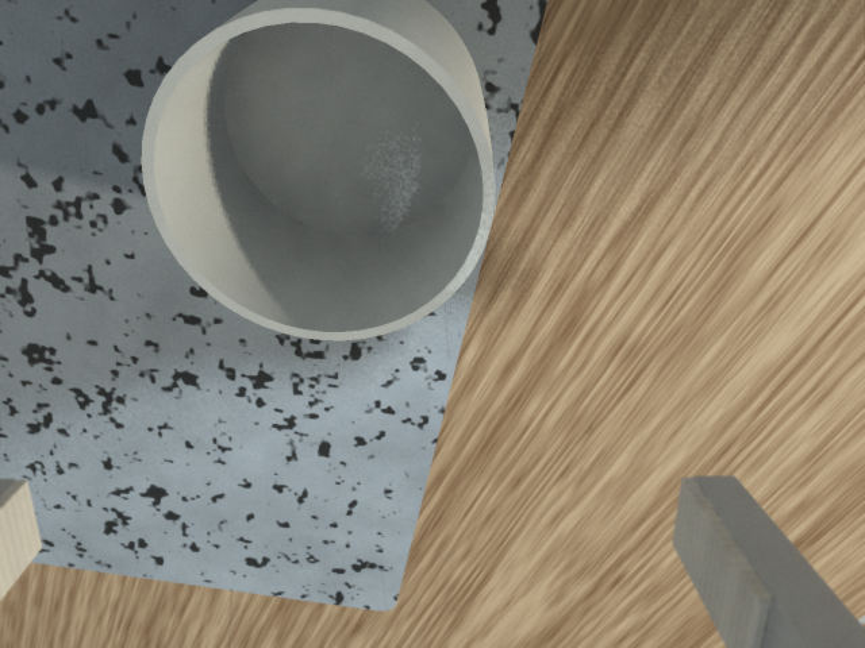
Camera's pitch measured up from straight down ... 34 degrees
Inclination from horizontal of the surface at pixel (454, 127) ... 0 degrees
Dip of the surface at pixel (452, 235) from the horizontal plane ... 89 degrees
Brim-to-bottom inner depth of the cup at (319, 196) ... 2.2 inches
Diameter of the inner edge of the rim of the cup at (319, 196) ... 3.1 inches
